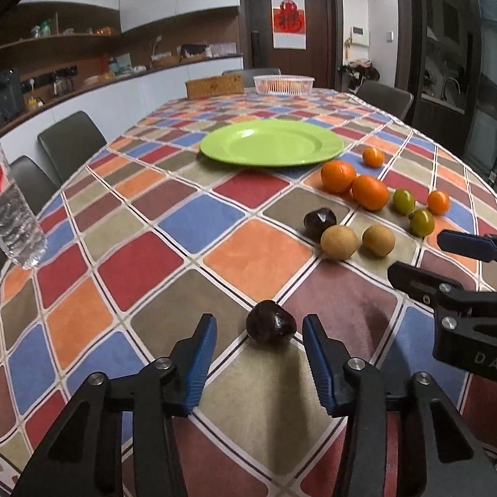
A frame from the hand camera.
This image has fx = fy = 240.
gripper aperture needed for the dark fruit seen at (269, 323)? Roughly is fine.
27 millimetres
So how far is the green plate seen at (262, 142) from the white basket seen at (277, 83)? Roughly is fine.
664 millimetres
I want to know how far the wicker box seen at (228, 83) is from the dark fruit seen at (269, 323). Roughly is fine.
1059 millimetres
